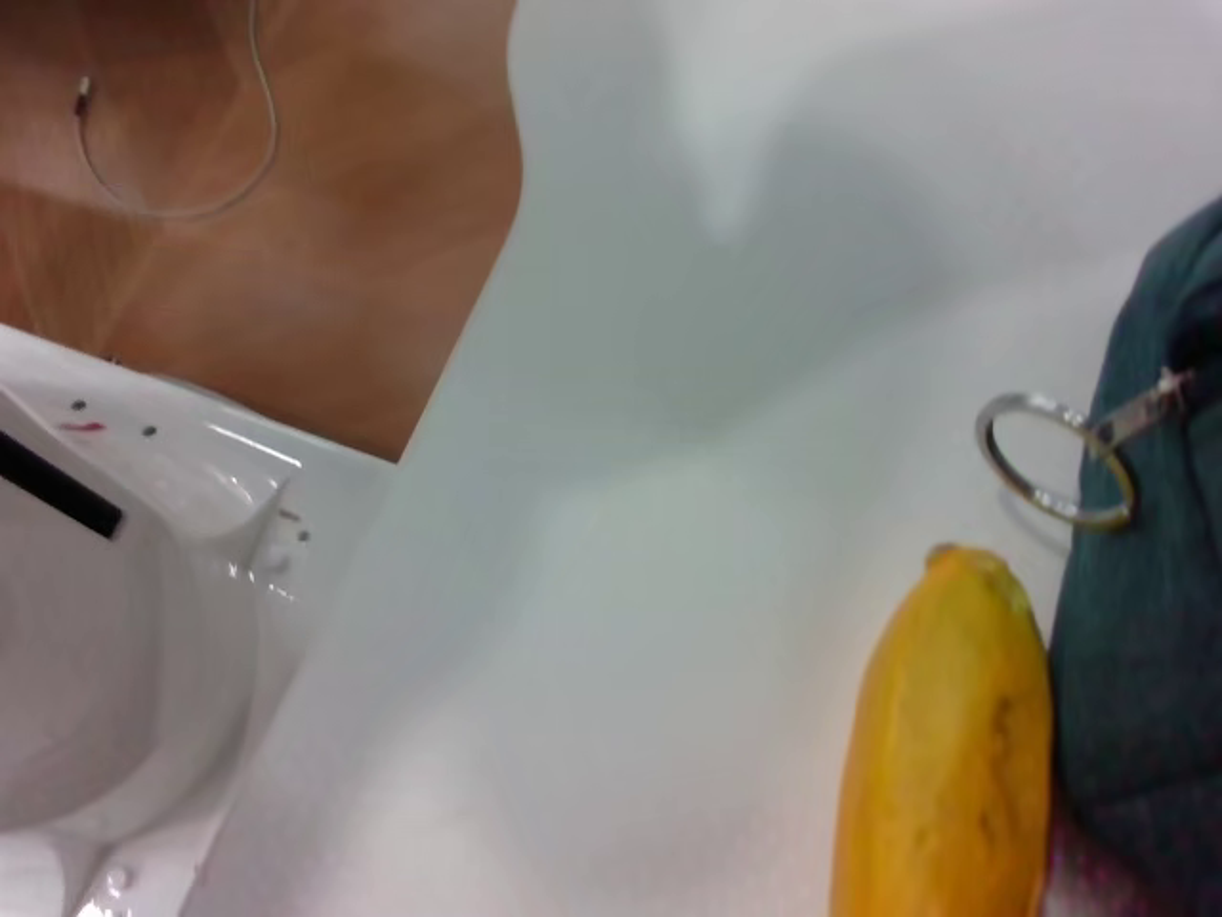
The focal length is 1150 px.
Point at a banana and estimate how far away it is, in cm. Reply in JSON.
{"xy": [946, 747], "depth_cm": 22.4}
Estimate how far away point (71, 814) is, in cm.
68.6
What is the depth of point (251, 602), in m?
0.814
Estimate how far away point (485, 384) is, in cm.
28.0
